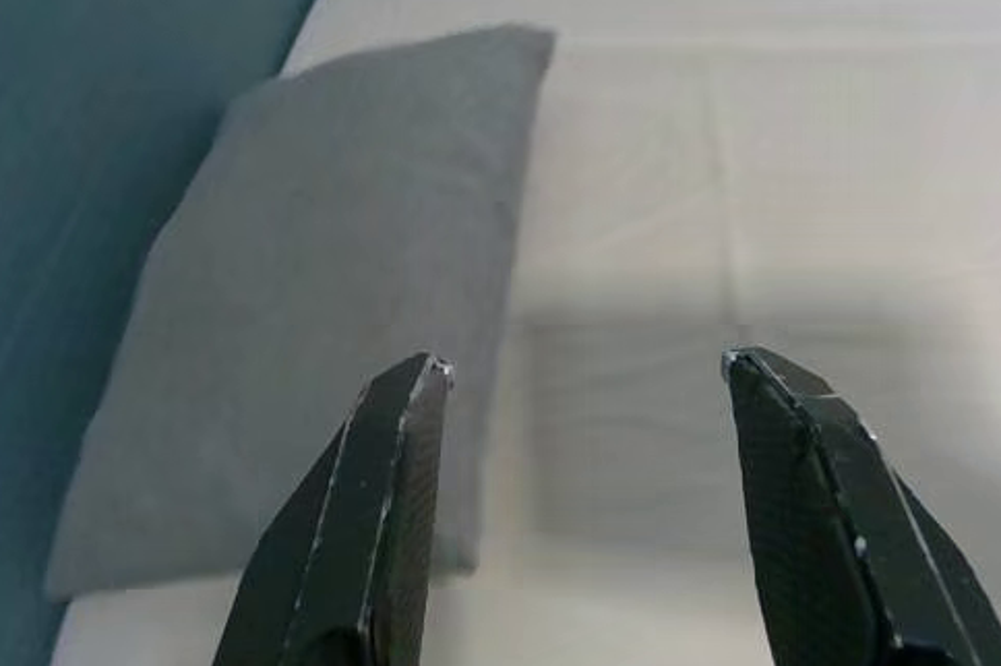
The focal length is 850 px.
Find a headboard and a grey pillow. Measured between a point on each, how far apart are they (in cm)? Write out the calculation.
Headboard: at (34, 116), depth ≈ 49.8 cm
Grey pillow: at (338, 240), depth ≈ 45.7 cm
Gap in the image plane ≈ 20.3 cm
Depth gap = 49.8 - 45.7 = 4.1 cm
Straight-line distance = √(gap in the image plane² + depth gap²) = √(20.3² + 4.1²) = 20.7 cm
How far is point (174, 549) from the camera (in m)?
0.422
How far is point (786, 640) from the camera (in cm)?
8.8
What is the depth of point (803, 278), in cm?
48.7
